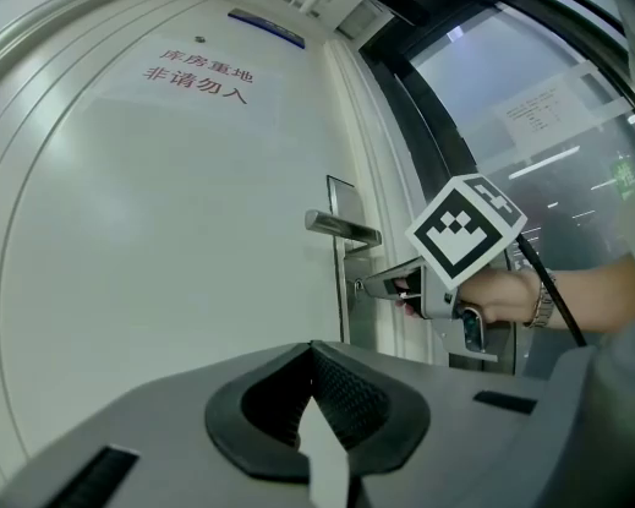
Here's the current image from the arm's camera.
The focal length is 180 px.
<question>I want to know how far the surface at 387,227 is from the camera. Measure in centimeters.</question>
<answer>33.1 cm</answer>
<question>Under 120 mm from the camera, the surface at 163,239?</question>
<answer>no</answer>
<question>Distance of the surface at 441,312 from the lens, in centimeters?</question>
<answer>13.9 cm</answer>
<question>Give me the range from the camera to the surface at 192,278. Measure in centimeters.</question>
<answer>16.2 cm</answer>
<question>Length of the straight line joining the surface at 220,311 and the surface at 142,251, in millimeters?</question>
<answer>100 mm</answer>
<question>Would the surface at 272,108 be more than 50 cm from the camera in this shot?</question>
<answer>no</answer>
